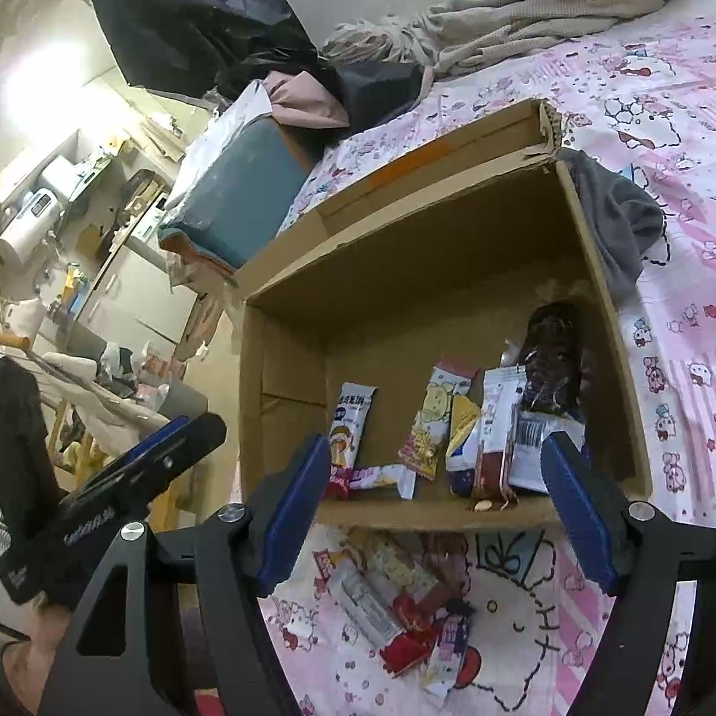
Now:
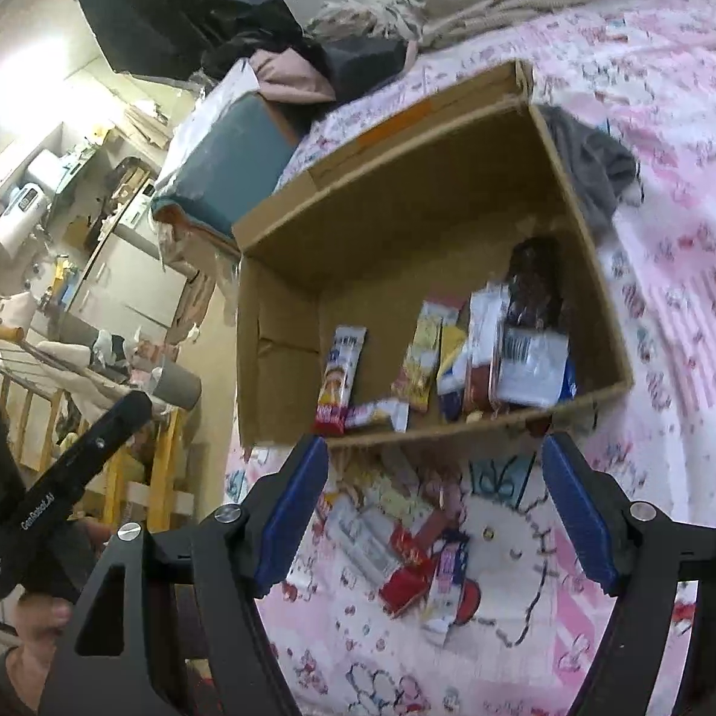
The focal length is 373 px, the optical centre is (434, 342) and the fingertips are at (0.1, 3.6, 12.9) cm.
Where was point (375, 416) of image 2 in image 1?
[381, 481]
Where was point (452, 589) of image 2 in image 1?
[453, 656]
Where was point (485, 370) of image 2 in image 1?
[498, 458]
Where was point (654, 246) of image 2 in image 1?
[679, 313]
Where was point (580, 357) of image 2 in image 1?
[597, 445]
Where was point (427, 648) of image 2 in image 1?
[426, 708]
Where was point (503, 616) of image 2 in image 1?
[502, 683]
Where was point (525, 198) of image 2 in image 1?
[546, 258]
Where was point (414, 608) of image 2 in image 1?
[414, 670]
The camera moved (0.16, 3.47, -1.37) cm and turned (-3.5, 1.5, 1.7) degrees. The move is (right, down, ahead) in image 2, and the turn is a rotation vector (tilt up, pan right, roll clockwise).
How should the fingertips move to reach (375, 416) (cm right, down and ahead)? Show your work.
In image 1: (381, 481)
Lens distortion: too large to triangulate
Estimated depth ≈ 30.4 cm
Right of the camera ≈ -4.9 cm
Down from the camera ≈ 6.2 cm
Offset = (right, down, depth) − fingertips = (-4.9, 6.2, 30.4) − (0.1, 3.6, 12.9) = (-5.0, 2.6, 17.5) cm
Would the fingertips close on that exact spot? no
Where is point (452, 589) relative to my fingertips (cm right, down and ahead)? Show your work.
In image 1: (453, 656)
Lens distortion: too large to triangulate
Estimated depth ≈ 21.2 cm
Right of the camera ≈ 1.2 cm
Down from the camera ≈ 16.6 cm
Offset = (right, down, depth) − fingertips = (1.2, 16.6, 21.2) − (0.1, 3.6, 12.9) = (1.1, 13.0, 8.3) cm
Would the fingertips close on that exact spot? no
